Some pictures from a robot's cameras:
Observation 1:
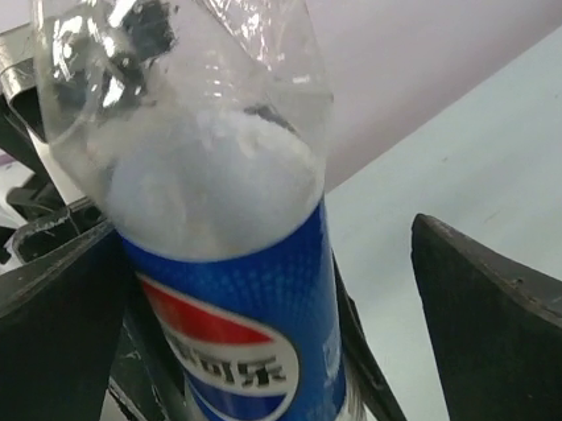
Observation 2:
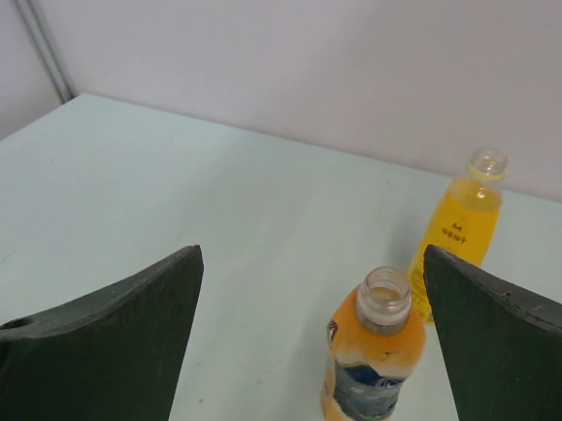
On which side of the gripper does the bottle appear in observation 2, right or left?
right
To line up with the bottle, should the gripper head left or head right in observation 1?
left
